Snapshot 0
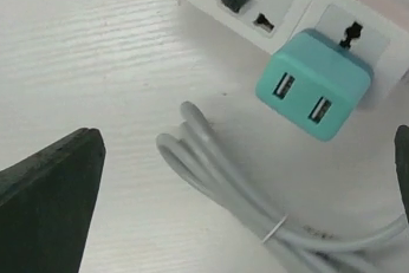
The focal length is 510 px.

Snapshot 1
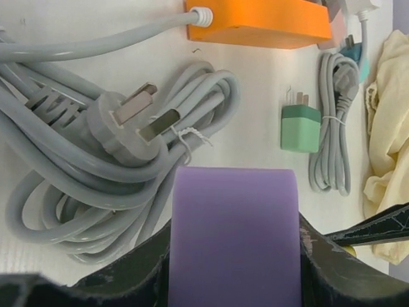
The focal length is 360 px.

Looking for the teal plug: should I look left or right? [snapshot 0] right
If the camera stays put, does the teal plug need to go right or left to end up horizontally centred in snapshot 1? left
